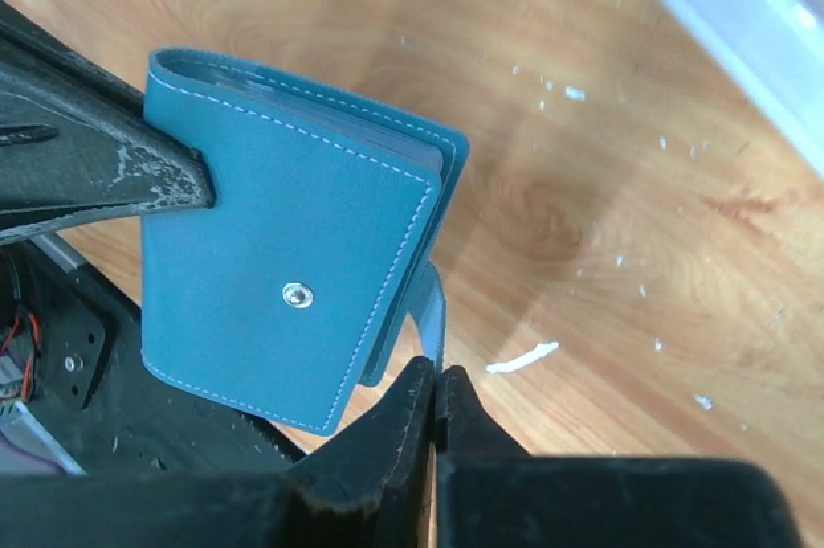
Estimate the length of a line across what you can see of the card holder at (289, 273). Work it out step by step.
Real size: about 8.0 cm
Edge pixels: (143, 226), (429, 264)
Apparent size = sqrt((429 - 143)^2 + (264 - 226)^2) = 289 px
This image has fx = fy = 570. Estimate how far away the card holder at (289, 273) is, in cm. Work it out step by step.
Distance from the camera = focal length * real size / apparent size = 570 * 8.0 / 289 = 15.8 cm
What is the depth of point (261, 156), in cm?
14.3
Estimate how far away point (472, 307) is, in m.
0.244
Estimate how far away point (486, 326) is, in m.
0.243
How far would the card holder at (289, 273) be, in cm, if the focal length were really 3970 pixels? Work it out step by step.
Distance from the camera = focal length * real size / apparent size = 3970 * 8.0 / 289 = 109.9 cm
